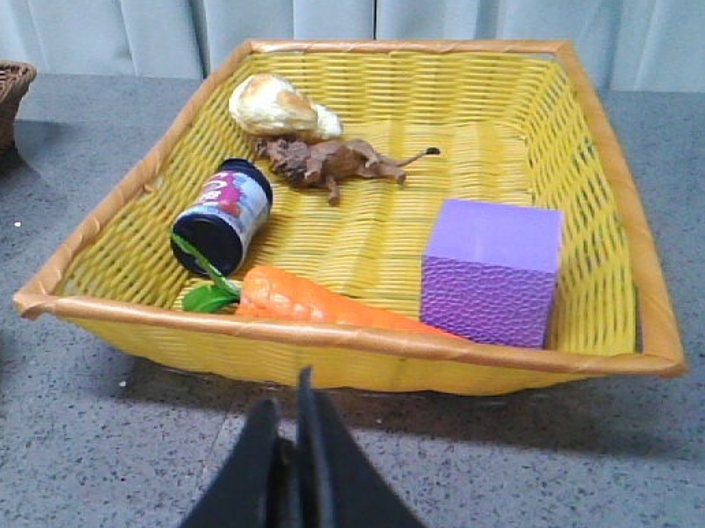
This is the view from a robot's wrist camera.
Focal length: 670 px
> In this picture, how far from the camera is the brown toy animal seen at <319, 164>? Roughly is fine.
~49 centimetres
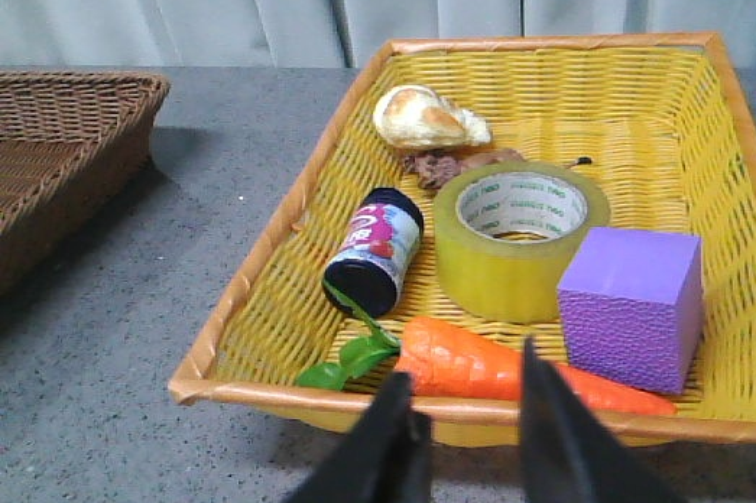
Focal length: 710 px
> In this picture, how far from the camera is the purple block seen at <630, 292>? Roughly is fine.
~34 centimetres
